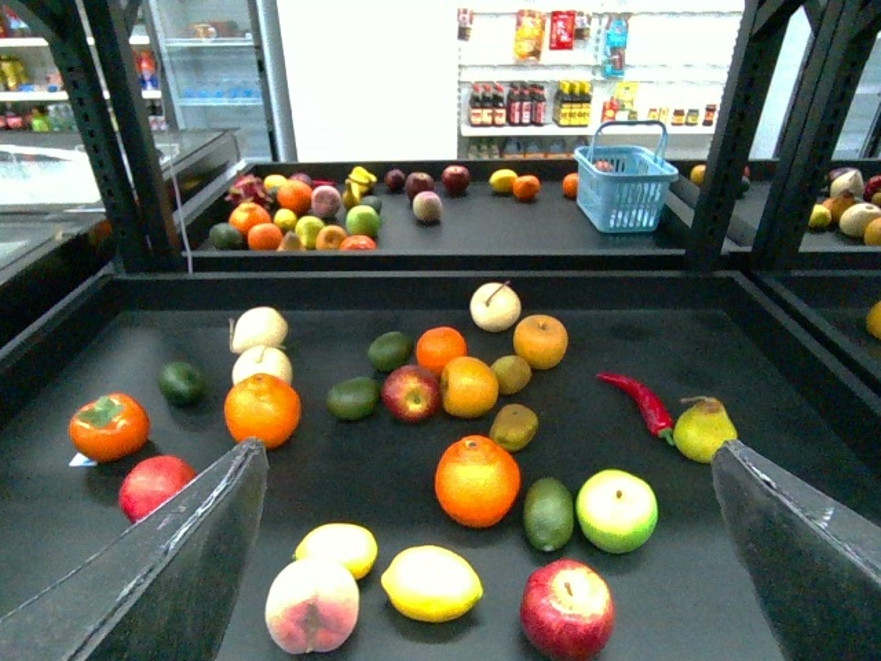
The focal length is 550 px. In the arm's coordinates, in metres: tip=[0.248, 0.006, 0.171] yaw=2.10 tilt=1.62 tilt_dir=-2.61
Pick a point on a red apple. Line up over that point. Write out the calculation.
Red apple: at (566, 607)
Going straight down, the gripper lands: below the image
Error right in the image ≈ 0.089 m
Error up in the image ≈ 0.232 m
Image right, in the arm's axes = (cos(yaw), sin(yaw)) = (cos(2.10), sin(2.10)) = (-0.505, 0.863)
Image up, in the arm's axes = (-sin(yaw), cos(yaw)) = (-0.863, -0.505)
Move = error right · image right + error up · image up = 0.089 · (-0.505, 0.863) + 0.232 · (-0.863, -0.505) = (-0.245, -0.040) m
Target = tip + move = (0.248, 0.006) + (-0.245, -0.040) = (0.003, -0.034) m
Distance to move = √((-0.245)² + (-0.040)²) = 0.248 m
Lined up to begin with (within 0.02 m)? 0.248 ≥ 0.02, so no
